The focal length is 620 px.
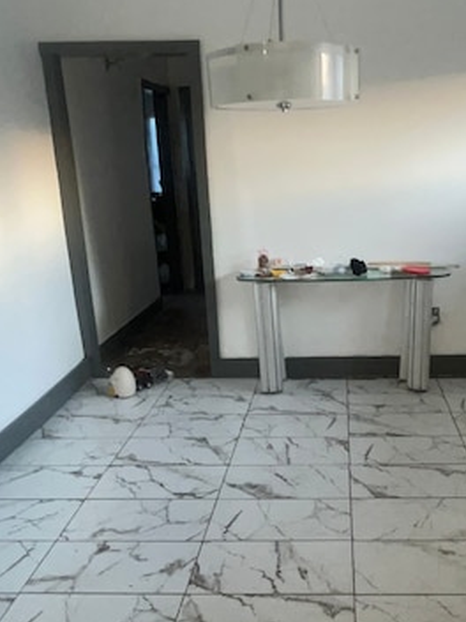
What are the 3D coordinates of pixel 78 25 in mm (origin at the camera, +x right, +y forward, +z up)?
(-880, 4023, 1696)

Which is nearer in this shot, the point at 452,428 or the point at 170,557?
the point at 170,557

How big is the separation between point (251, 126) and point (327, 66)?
2235 mm

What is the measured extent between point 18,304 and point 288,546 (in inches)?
83.7

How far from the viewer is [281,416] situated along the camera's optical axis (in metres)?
3.70

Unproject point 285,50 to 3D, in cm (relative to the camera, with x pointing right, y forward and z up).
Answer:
(16, 173, 70)

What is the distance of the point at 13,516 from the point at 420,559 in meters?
1.81

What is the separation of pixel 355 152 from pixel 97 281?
6.91 ft

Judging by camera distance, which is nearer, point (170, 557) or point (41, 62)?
point (170, 557)

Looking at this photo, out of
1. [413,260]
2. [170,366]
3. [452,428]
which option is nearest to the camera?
[452,428]

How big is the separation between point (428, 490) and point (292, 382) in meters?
1.62

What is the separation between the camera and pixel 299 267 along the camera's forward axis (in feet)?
13.0

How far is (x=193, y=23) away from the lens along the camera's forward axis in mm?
3892

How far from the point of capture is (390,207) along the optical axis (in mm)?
3932

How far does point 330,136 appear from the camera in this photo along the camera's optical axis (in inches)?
153

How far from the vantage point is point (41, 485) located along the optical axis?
10.4 ft

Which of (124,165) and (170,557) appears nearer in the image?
(170,557)

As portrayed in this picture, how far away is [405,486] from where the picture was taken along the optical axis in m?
2.78

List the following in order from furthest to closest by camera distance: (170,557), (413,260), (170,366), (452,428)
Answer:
(170,366), (413,260), (452,428), (170,557)

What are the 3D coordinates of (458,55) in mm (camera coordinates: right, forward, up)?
(1380, 3672, 1533)

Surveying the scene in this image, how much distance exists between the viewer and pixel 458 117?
3.75m

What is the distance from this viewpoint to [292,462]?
3122 millimetres

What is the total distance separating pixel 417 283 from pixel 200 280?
12.5 feet
